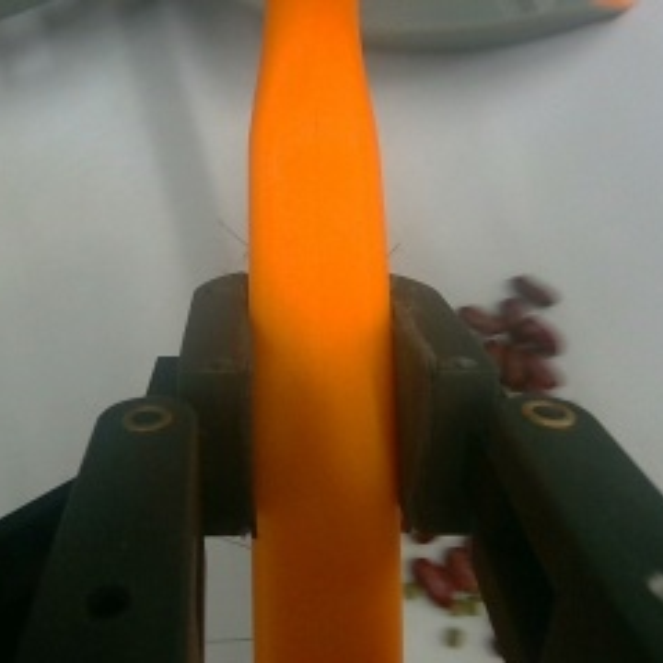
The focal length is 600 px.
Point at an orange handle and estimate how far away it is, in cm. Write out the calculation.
Position in the image: (327, 611)
Edge pixels: (255, 332), (388, 330)
Size in pixels = √((388 − 255)² + (332 − 330)²) = 133 px
True size ≈ 1.7 cm
Depth = focal length × true size / size in pixels = 600 × 1.7 / 133 = 7.7 cm
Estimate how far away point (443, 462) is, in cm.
7.2
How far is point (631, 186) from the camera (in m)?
0.203
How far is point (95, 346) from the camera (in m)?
0.200
